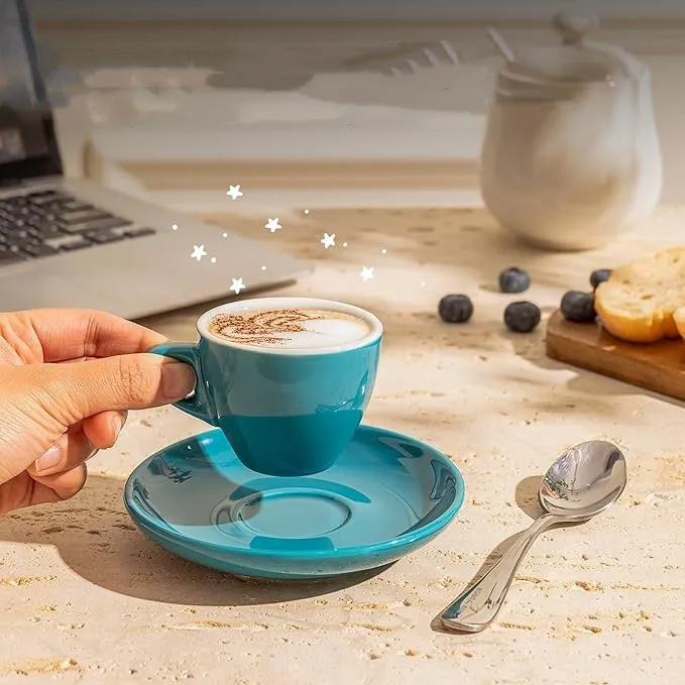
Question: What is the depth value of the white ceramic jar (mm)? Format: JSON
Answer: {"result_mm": 975}

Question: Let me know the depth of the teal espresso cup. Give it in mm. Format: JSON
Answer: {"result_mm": 588}

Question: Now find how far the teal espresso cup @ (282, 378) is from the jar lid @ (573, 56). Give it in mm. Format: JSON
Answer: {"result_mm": 458}

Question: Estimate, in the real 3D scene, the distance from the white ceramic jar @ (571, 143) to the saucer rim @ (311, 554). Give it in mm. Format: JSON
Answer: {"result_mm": 473}

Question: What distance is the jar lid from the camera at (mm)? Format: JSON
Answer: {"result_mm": 981}

